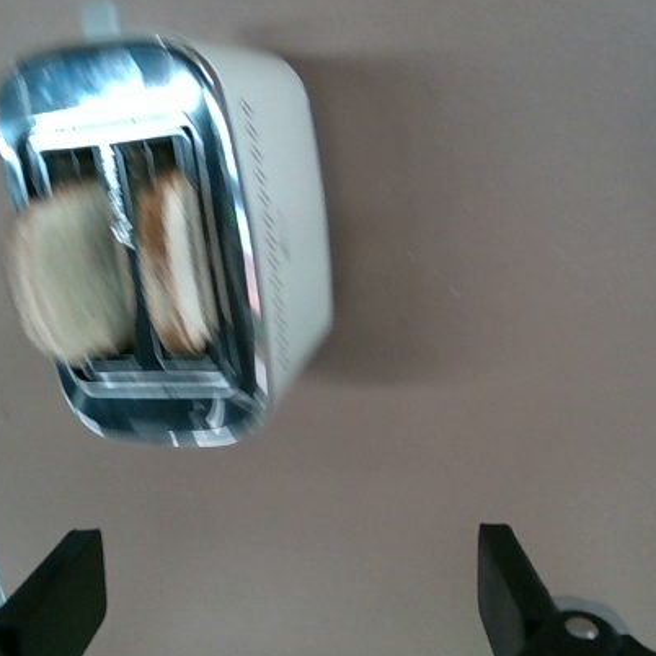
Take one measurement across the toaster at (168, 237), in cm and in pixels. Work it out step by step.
Actual span ≈ 24.4 cm
Edge pixels: (142, 38), (197, 446)
Span in pixels = √((197 - 142)² + (446 - 38)²) = 412 px
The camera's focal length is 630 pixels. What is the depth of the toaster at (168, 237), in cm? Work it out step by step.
Depth = focal length · actual span / span in pixels = 630 · 24.4 / 412 = 37.3 cm
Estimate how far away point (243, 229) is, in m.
0.357
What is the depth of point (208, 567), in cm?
68.0
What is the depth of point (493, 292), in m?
0.515
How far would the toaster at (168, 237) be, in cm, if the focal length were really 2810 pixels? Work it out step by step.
Depth = focal length · actual span / span in pixels = 2810 · 24.4 / 412 = 166.4 cm
